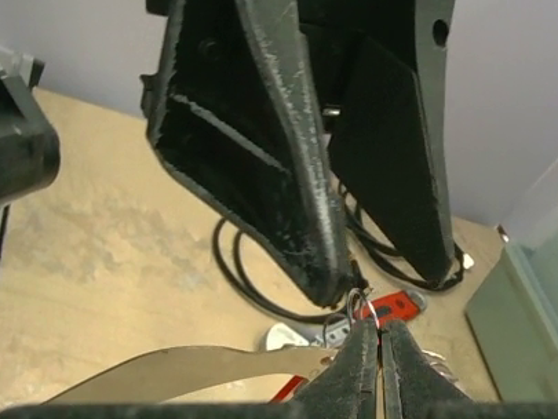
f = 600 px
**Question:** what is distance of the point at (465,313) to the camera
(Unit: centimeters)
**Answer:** 73.9 cm

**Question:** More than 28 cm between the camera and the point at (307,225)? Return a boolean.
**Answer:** False

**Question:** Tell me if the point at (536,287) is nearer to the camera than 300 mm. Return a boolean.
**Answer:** False

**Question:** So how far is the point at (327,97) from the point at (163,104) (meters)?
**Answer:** 0.058 m

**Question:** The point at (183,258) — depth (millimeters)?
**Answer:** 588 mm

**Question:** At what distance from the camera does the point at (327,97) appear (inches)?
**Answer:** 8.4 in

